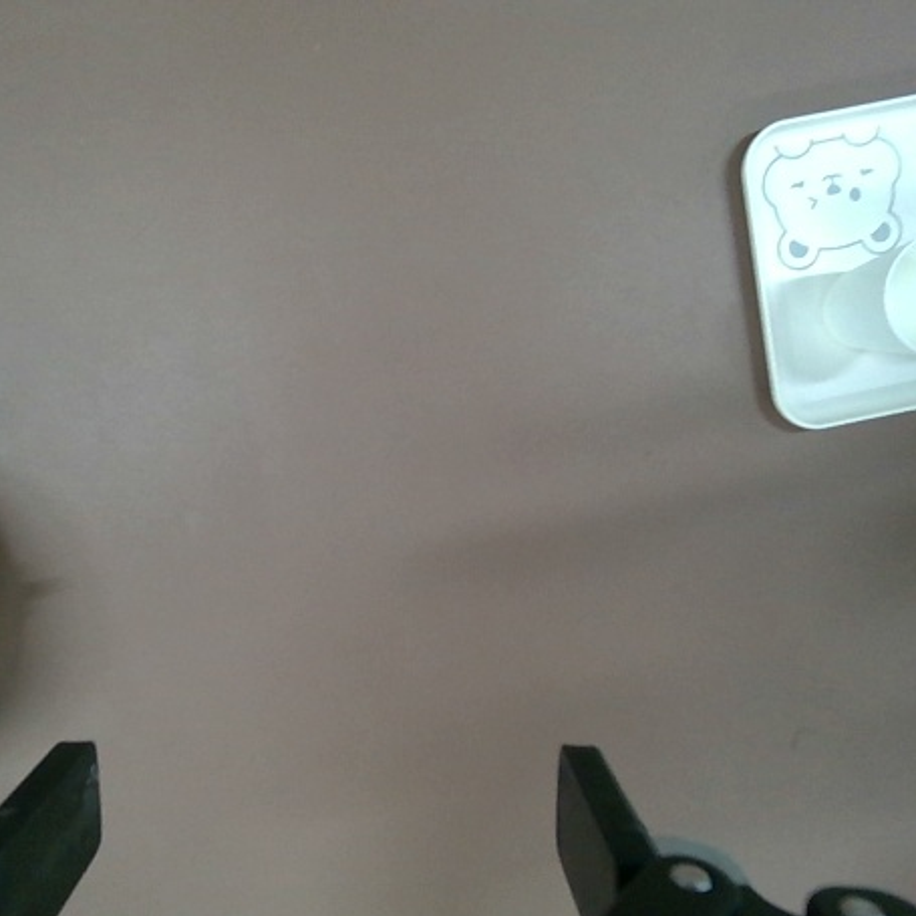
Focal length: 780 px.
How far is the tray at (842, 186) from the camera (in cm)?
56.6
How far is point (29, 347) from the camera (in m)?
0.554
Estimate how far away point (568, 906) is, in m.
0.617
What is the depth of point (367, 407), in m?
0.568
